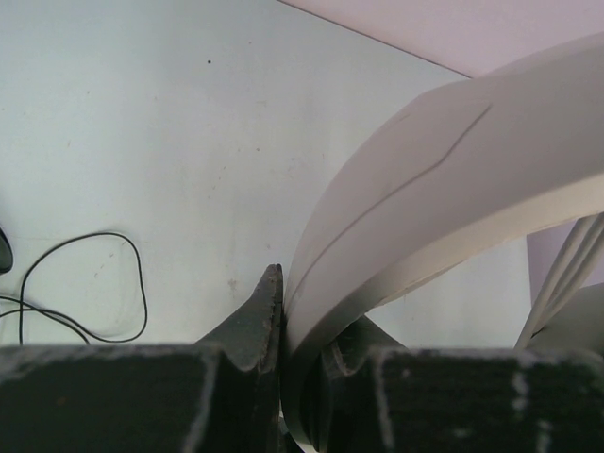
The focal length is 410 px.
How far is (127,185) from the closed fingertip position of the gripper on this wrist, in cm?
39.5

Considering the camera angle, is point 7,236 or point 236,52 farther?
point 236,52

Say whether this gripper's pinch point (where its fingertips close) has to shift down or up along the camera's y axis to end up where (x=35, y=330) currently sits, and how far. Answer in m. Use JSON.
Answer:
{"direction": "down", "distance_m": 0.089}

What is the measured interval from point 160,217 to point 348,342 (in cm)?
45.0

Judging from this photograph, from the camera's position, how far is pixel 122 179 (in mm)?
478

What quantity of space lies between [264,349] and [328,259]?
0.023m

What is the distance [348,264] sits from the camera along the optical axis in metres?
0.078

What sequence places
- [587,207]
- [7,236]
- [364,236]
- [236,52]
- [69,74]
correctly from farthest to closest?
[236,52] → [69,74] → [7,236] → [364,236] → [587,207]

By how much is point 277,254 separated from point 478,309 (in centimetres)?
39.7

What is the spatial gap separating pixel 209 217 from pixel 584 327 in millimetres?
433

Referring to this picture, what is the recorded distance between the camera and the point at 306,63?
0.628 m

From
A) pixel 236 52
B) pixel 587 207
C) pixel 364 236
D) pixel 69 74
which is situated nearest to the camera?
pixel 587 207

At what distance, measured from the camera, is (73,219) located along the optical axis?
448mm

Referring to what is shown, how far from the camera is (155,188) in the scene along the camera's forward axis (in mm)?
494

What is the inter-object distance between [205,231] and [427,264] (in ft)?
1.537

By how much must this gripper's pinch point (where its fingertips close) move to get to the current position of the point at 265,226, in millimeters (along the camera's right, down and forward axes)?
(-49, -19, 403)

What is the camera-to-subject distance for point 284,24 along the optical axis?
2.039 ft

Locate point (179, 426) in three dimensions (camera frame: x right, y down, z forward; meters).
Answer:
(-0.009, 0.015, 0.031)

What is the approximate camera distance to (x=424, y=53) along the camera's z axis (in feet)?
2.436

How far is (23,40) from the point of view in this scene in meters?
0.454

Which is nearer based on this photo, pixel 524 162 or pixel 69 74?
pixel 524 162

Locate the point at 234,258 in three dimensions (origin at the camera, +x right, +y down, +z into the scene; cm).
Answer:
(-8.7, 4.1, 52.5)

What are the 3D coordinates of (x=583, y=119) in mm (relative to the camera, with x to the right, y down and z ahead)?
(44, -17, 62)

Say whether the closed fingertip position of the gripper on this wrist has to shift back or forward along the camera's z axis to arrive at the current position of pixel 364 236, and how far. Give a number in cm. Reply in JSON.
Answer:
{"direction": "back", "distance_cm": 7.1}

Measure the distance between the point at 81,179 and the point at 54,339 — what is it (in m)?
0.174

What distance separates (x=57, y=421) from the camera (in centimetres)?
3.1

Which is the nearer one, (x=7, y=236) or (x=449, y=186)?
(x=449, y=186)
